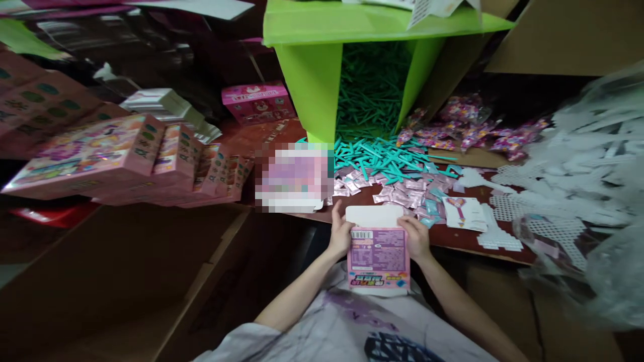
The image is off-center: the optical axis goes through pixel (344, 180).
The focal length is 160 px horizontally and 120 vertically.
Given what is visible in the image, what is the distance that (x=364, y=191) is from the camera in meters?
0.533

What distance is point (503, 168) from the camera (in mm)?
635

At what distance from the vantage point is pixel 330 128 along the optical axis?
584 millimetres

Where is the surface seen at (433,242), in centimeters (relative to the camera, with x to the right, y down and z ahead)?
(25.0, 23.1, 44.6)

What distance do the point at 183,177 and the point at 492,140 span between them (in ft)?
3.639

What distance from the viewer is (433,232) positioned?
1.505 ft

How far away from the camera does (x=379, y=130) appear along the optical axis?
2.472 feet

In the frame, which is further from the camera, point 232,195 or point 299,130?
point 299,130

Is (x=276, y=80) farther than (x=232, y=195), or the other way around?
(x=276, y=80)

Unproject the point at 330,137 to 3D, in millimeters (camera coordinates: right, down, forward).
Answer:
(-52, -220, 629)

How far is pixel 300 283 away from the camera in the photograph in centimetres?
30.5

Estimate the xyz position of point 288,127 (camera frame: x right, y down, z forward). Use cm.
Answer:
(-27.9, -35.8, 81.6)

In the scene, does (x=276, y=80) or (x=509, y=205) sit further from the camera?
(x=276, y=80)

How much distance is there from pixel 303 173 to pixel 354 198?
0.948ft

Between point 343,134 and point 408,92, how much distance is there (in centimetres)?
29.6

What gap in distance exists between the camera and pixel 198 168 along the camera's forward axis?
0.416 m

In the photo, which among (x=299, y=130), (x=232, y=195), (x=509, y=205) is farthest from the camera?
(x=299, y=130)

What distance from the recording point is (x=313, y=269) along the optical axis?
30.9 centimetres

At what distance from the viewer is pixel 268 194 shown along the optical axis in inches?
24.74

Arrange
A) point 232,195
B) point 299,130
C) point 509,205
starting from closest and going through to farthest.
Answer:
point 232,195
point 509,205
point 299,130

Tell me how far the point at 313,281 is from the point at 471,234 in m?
0.452

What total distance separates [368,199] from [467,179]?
1.316ft

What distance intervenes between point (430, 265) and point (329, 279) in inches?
9.81
